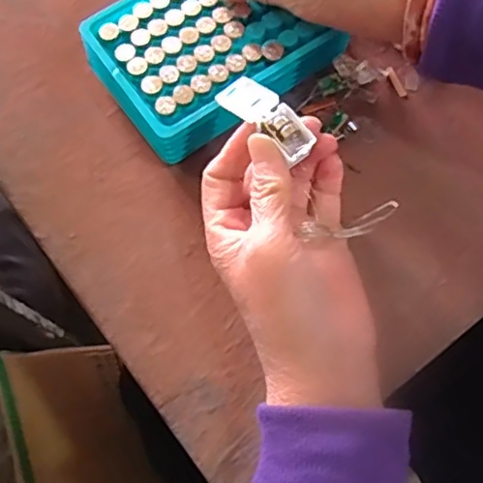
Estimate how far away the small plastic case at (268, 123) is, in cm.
29.5
